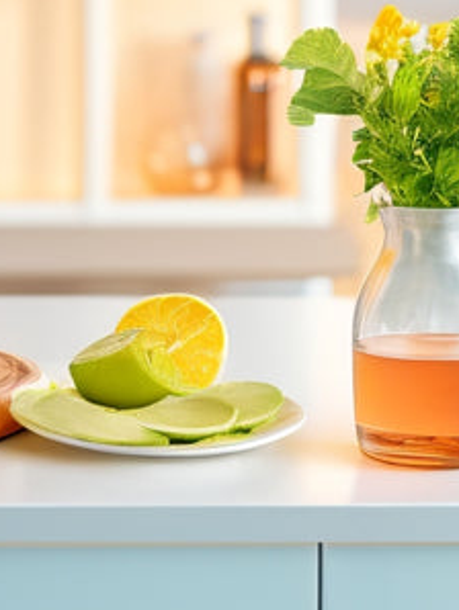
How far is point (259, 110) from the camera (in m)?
3.245
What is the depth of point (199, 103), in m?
3.245
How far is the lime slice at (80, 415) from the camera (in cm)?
160.9
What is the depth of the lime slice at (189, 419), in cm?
162.1
